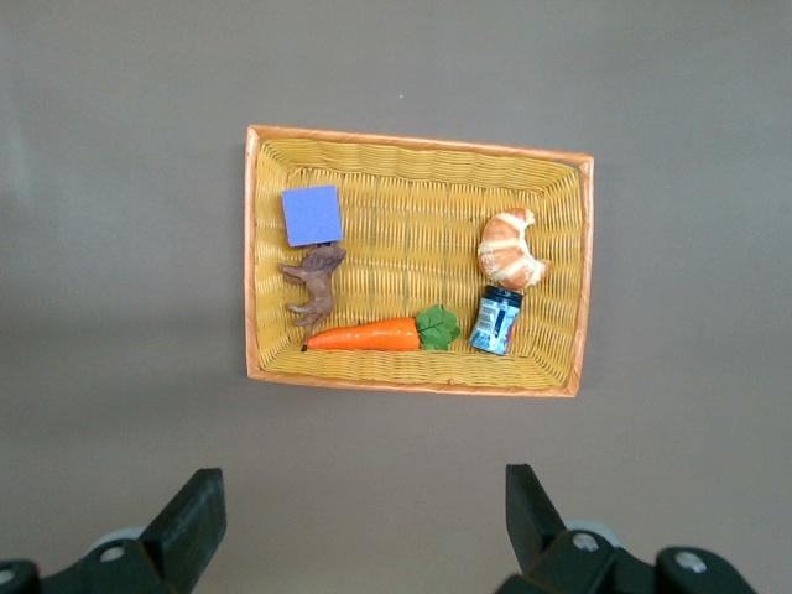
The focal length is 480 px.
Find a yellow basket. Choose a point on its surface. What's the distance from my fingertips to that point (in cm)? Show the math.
Where the fingertips would meet: pixel (367, 473), depth ≈ 16.4 cm
Yellow basket: pixel (418, 198), depth ≈ 59.1 cm
Ahead = object depth − fingertip depth = 59.1 − 16.4 = 42.7 cm
Right of the fingertips ≈ 3.5 cm
Down from the fingertips ≈ -18.4 cm
Total distance = √(ahead² + right² + down²) = √(42.7² + 3.5² + (-18.4)²) = 46.6 cm
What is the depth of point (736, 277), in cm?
63.1
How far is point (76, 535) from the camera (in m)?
0.600
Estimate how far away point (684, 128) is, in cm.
61.0
